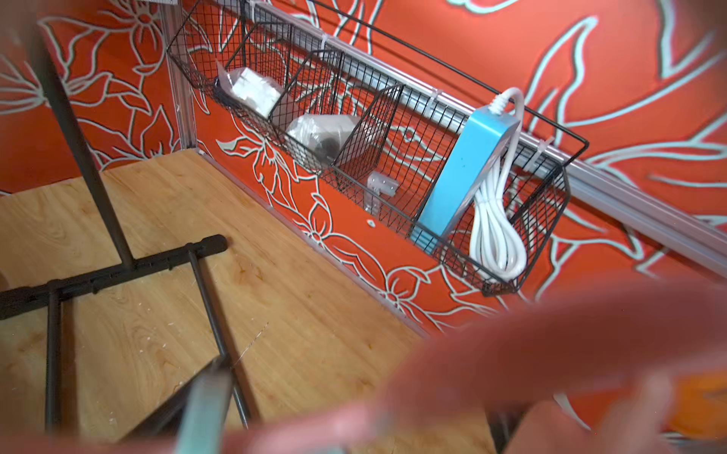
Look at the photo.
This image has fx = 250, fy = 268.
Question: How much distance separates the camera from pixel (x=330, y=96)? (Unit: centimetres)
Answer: Depth: 47.1 cm.

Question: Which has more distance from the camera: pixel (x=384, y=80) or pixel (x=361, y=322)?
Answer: Pixel (x=361, y=322), I'd say.

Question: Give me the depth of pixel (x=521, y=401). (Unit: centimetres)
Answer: I'd estimate 7.3 cm.

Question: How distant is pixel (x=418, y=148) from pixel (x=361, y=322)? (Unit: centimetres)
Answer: Around 33.8 cm.

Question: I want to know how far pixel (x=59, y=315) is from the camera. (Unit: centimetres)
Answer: It's about 38.7 cm away.

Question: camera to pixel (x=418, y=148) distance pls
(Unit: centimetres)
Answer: Its depth is about 42.0 cm.

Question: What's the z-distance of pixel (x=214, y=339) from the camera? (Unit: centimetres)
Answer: It's 42.8 cm away.

